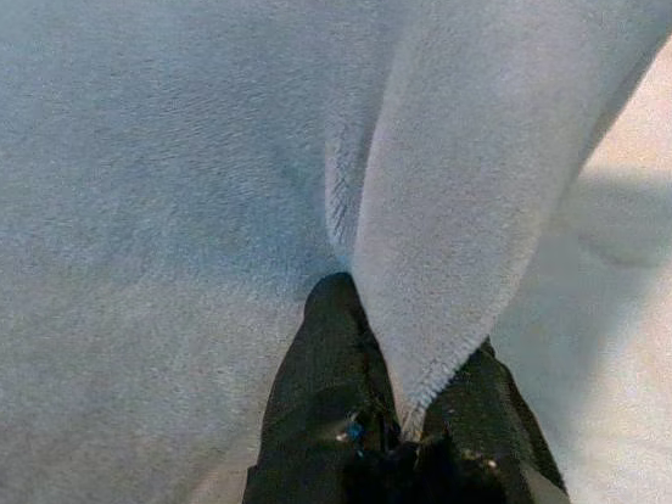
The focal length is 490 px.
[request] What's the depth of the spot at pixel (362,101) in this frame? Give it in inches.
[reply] About 3.7 inches.
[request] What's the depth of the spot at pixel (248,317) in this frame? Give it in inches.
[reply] About 3.8 inches.
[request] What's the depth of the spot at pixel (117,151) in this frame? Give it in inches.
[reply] About 4.0 inches.
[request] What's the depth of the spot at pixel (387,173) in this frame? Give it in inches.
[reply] About 3.2 inches.
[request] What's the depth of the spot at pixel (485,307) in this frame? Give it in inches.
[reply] About 2.6 inches.
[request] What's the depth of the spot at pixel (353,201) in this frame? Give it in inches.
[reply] About 3.7 inches.
